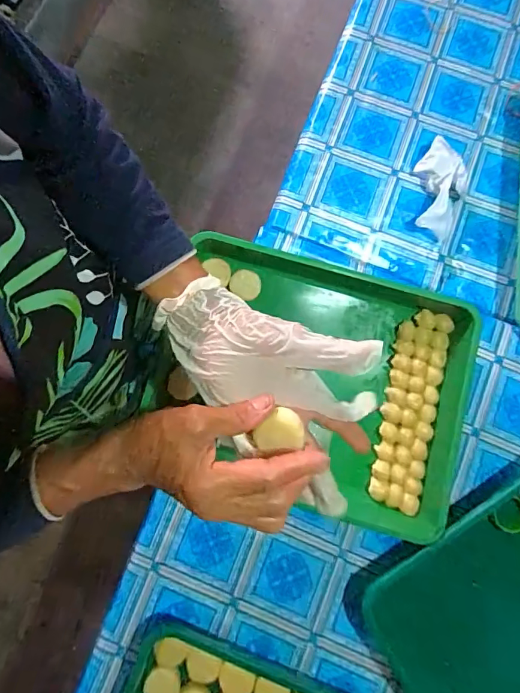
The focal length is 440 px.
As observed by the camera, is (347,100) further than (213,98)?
No

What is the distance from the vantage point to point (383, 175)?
60.4 centimetres

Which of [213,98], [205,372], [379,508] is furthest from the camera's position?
[213,98]

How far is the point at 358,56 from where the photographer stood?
1.943ft

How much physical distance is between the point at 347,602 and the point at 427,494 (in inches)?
6.24

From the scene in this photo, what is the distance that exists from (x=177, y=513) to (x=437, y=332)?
0.384 m

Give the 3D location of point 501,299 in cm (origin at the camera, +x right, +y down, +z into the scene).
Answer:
(32.8, -7.6, 61.8)

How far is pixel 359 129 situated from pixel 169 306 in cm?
43.9

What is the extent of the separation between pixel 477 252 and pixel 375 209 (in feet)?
0.501

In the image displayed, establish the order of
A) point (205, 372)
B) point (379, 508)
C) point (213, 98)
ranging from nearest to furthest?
point (205, 372), point (379, 508), point (213, 98)

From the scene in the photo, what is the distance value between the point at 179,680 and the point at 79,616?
924 mm

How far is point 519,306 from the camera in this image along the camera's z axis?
620 mm

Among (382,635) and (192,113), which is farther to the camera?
(192,113)

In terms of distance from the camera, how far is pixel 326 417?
0.386 m

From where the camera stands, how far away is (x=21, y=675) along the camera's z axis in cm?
132.7

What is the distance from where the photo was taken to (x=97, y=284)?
1.288ft

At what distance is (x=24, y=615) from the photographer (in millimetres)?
1343

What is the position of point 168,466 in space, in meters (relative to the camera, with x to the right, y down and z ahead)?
(-0.065, 0.075, 0.327)

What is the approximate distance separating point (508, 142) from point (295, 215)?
1.087 feet

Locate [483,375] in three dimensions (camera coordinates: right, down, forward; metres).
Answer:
(0.280, 0.024, 0.591)

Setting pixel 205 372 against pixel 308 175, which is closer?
pixel 205 372

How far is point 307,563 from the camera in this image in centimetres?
59.1

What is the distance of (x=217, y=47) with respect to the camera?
4.363 ft
